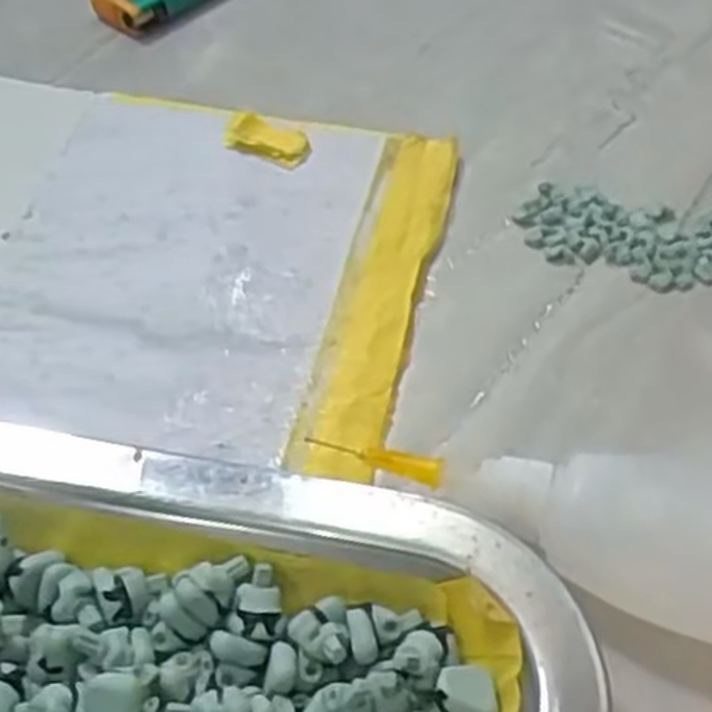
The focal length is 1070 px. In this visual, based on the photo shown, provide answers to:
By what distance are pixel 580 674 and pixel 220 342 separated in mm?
117

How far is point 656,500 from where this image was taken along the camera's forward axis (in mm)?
214

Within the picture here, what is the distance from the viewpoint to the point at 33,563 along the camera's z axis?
21.0 cm

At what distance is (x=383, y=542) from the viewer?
210 mm

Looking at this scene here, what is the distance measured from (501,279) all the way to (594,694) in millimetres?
123

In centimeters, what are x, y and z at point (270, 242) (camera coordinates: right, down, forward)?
(-2.2, -3.0, 28.1)

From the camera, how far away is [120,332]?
0.857 ft

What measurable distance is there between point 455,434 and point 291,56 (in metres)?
0.153

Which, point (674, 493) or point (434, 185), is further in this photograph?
point (434, 185)

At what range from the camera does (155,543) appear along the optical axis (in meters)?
0.214

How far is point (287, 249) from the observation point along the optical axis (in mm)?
280

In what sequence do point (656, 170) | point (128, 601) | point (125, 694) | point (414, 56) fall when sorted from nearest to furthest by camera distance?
1. point (125, 694)
2. point (128, 601)
3. point (656, 170)
4. point (414, 56)

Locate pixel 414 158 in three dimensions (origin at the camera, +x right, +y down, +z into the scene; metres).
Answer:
(0.017, -0.056, 0.304)

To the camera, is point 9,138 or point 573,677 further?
point 9,138

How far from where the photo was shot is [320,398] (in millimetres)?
250

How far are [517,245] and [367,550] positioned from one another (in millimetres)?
113

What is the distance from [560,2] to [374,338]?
6.85 inches

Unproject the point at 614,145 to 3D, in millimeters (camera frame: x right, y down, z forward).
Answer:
(77, -63, 319)

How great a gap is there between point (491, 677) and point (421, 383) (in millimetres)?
80

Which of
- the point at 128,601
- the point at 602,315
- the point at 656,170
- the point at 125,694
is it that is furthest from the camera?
the point at 656,170

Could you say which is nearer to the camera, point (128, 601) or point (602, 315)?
point (128, 601)

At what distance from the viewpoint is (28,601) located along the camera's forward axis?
0.687ft

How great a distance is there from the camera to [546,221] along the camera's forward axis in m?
0.292
